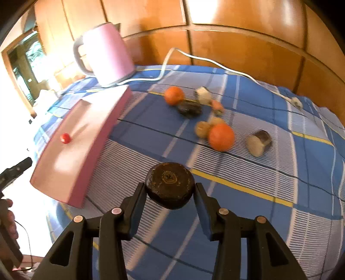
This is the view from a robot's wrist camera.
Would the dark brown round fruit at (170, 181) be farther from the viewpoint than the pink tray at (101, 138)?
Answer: no
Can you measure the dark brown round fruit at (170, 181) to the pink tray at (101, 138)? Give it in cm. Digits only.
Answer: 16.1
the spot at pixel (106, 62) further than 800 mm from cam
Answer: no
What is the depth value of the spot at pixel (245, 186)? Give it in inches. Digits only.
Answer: 5.8
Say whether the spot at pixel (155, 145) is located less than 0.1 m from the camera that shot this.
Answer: no
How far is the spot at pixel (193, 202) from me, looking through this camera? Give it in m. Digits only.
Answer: 0.146
